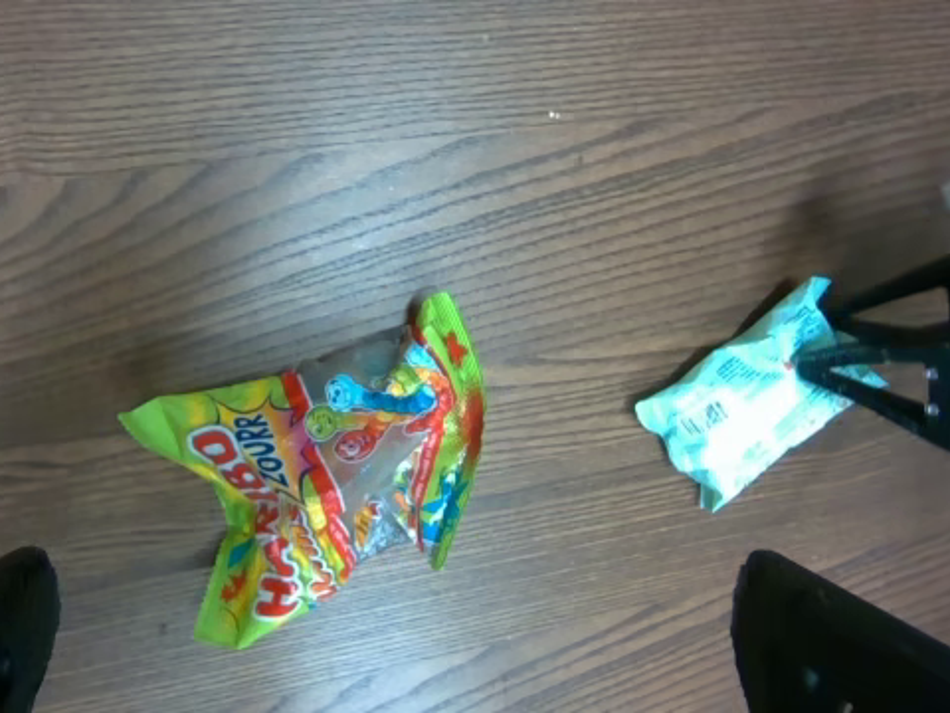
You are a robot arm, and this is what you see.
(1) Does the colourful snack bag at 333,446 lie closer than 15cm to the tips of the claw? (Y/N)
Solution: N.
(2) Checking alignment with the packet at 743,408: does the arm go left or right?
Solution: right
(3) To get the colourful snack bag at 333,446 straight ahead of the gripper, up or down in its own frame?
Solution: down
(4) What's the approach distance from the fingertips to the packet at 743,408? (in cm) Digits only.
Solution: 23.6
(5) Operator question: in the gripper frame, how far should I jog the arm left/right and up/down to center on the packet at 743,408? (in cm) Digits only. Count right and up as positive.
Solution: [19.8, -10.9]
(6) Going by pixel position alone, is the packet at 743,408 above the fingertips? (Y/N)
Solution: Y.
